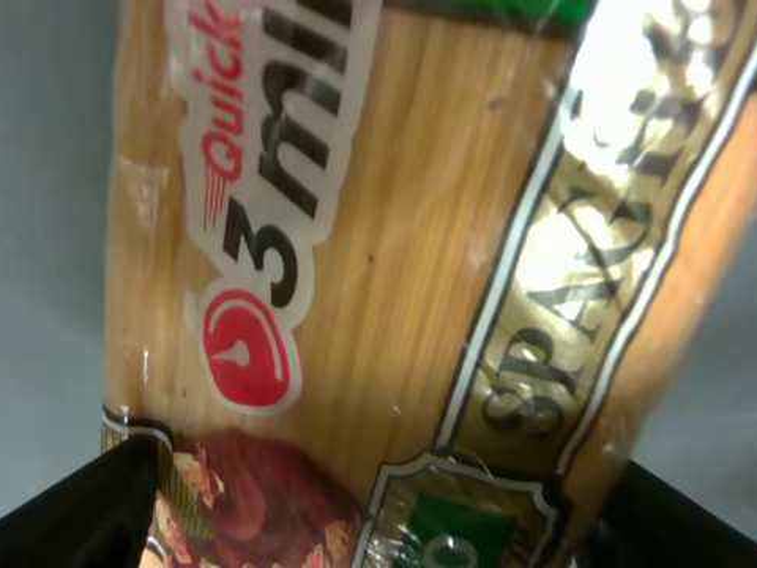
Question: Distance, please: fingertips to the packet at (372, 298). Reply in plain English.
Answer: The packet at (372, 298) lies roughly 4.7cm from the fingertips.

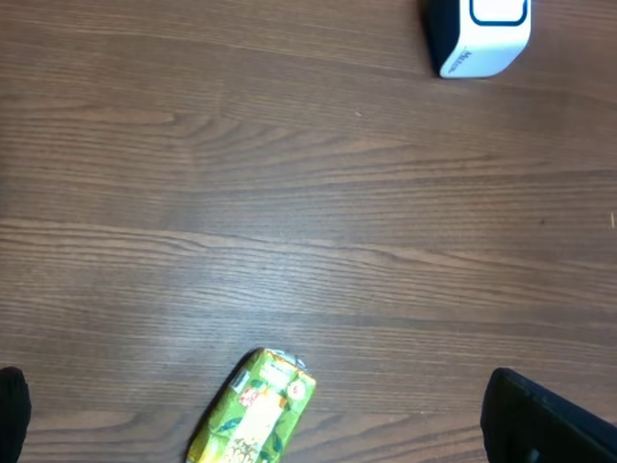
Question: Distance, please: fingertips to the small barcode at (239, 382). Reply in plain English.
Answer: The small barcode at (239, 382) lies roughly 27.7cm from the fingertips.

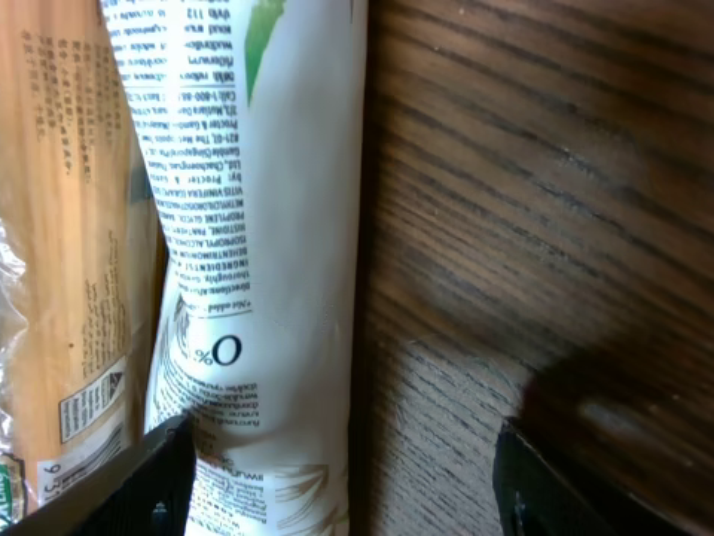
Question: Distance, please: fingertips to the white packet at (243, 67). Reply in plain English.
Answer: The white packet at (243, 67) lies roughly 7.0cm from the fingertips.

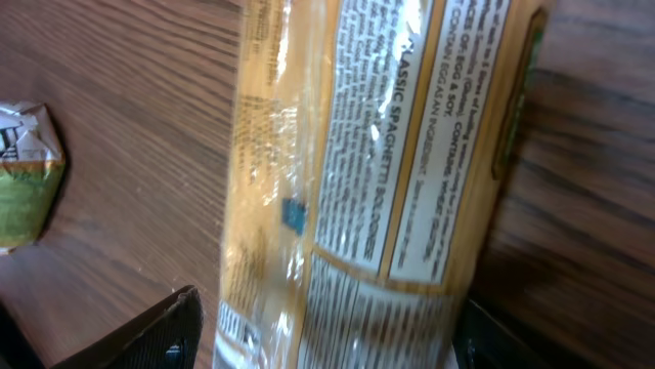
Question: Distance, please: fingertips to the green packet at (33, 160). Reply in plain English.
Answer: The green packet at (33, 160) lies roughly 22.4cm from the fingertips.

